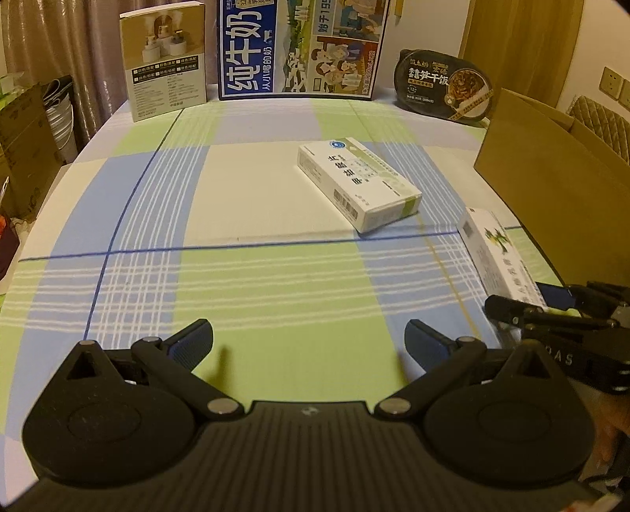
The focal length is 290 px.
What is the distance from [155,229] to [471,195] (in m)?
0.35

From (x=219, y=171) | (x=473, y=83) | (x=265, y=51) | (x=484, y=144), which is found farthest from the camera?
(x=473, y=83)

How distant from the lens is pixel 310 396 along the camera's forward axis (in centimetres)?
15.7

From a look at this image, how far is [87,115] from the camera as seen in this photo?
3.284 feet

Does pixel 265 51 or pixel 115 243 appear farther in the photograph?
pixel 265 51

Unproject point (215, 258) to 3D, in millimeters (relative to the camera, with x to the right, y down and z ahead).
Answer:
(-74, 6, 222)

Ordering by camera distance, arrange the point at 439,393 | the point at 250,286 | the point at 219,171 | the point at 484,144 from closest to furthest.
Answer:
the point at 439,393 < the point at 250,286 < the point at 219,171 < the point at 484,144

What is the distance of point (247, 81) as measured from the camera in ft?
1.41

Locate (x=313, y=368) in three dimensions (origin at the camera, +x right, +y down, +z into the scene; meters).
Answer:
(0.002, 0.072, 0.170)

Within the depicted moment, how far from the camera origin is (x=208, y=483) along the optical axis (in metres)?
0.04

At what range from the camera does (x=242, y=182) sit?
0.950ft

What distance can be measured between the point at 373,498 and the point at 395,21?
44.48 inches

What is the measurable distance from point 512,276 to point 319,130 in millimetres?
307

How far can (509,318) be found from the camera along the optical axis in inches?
6.66

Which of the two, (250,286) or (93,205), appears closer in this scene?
(250,286)

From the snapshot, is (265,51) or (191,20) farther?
(265,51)

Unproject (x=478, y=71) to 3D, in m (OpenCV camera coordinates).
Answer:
(0.327, -0.348, 0.424)

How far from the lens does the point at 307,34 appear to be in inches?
15.09

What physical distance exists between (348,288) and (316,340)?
0.162 ft

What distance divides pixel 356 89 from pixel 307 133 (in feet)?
0.63

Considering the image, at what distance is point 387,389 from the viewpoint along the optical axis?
162 millimetres

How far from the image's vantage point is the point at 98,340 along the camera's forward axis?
6.33 inches

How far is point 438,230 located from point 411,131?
0.23 meters
